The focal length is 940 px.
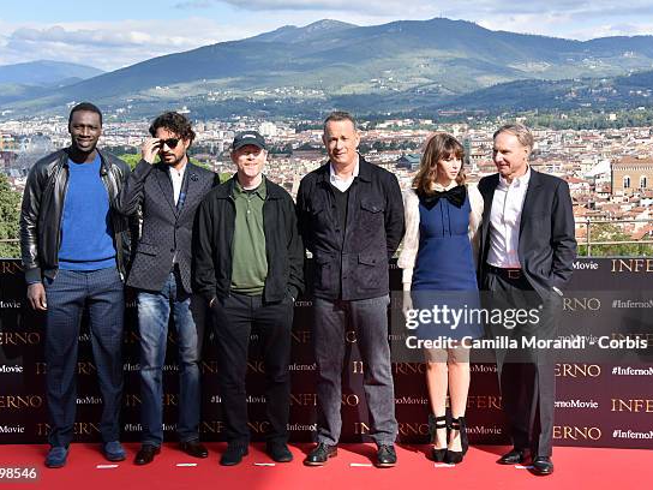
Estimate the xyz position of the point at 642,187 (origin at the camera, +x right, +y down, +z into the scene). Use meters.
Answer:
(14.72, -2.65, 43.55)

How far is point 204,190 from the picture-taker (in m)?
4.11

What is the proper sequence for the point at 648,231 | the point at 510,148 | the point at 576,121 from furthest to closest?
the point at 576,121
the point at 648,231
the point at 510,148

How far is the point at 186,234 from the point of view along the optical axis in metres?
4.05

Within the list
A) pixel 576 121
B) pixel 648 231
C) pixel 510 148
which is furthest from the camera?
pixel 576 121

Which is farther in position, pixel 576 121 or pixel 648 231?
pixel 576 121

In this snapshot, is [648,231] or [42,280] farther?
[648,231]

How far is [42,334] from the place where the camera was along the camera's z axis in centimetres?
449

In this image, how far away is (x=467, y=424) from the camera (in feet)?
14.8

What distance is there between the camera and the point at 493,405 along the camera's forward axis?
4474 mm

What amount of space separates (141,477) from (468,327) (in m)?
1.56

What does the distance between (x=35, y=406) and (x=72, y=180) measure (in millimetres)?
1240

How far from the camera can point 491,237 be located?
13.0 feet

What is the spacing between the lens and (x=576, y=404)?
4.43 meters

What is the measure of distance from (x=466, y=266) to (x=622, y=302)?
91 cm

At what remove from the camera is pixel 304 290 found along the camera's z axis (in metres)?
4.23

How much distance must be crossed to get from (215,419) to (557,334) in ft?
5.53

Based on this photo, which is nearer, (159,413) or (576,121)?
(159,413)

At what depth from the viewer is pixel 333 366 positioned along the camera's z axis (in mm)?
4102

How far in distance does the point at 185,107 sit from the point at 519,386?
75.0 m

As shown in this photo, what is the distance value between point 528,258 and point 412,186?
1.89 feet

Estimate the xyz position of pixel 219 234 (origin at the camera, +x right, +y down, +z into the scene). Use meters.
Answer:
(-0.45, -0.04, 3.93)

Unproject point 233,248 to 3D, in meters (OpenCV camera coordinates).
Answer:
(-0.39, 0.01, 3.95)
